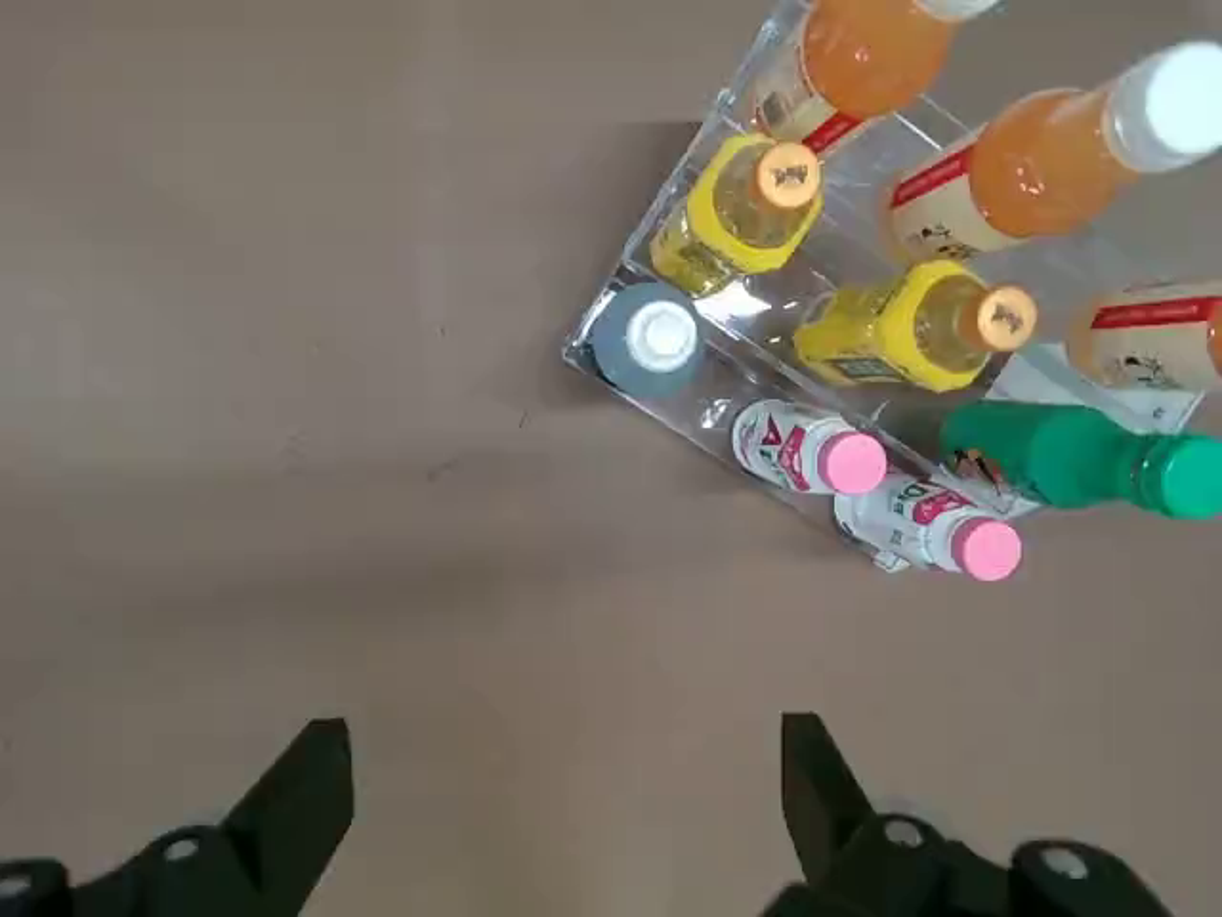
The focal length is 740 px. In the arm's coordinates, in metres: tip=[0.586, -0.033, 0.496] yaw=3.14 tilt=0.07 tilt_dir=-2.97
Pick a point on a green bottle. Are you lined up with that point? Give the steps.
Green bottle: pixel (1062, 453)
Going straight down, the gripper lands at: (568, 467)
Error right in the image ≈ 0.294 m
Error up in the image ≈ 0.026 m
Image right, in the arm's axes = (cos(yaw), sin(yaw)) = (cos(3.14), sin(3.14)) = (-1.000, 0.002)
Image up, in the arm's axes = (-sin(yaw), cos(yaw)) = (-0.002, -1.000)
Move = error right × image right + error up × image up = 0.294 × (-1.000, 0.002) + 0.026 × (-0.002, -1.000) = (-0.294, -0.025) m
Target = tip + move = (0.586, -0.033) + (-0.294, -0.025) = (0.292, -0.058) m
Length of the move = √((-0.294)² + (-0.025)²) = 0.295 m
Lined up (within 0.02 m)? 0.295 ≥ 0.02, so no
